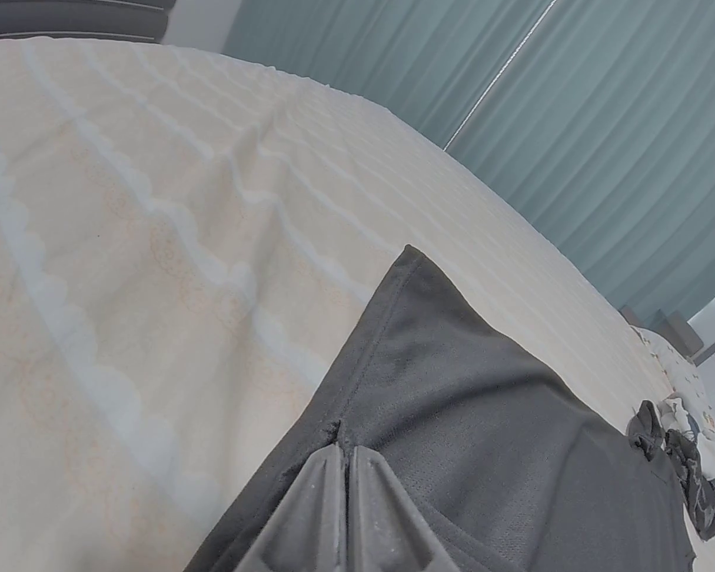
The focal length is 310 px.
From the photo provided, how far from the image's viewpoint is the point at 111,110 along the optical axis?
195mm

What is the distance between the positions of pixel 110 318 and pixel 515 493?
21.1cm

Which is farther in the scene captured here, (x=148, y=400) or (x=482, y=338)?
(x=482, y=338)

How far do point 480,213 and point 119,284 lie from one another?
2.115ft

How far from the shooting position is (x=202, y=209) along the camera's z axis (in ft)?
0.56

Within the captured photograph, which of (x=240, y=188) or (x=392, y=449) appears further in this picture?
(x=240, y=188)

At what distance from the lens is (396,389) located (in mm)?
141

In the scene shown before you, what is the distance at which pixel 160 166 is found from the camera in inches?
7.10

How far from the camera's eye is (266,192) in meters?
0.22

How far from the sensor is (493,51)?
1196mm

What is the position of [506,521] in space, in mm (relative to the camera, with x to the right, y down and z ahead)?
(74, 114, 117)

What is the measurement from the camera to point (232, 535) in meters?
0.07

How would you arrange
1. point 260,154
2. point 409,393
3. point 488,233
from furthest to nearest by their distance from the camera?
point 488,233 > point 260,154 > point 409,393

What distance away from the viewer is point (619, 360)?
0.55m

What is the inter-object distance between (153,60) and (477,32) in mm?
1528

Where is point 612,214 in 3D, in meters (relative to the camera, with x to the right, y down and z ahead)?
(1.296, -0.371, 1.269)

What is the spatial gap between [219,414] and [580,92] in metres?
1.78

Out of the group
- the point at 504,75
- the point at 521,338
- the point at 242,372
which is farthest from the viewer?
the point at 504,75

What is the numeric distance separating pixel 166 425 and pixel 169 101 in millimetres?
328

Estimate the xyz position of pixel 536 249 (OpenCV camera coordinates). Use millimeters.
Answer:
(480, -99, 755)

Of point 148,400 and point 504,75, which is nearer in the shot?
point 148,400

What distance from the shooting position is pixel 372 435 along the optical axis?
0.378 ft

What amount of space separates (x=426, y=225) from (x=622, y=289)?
1720mm
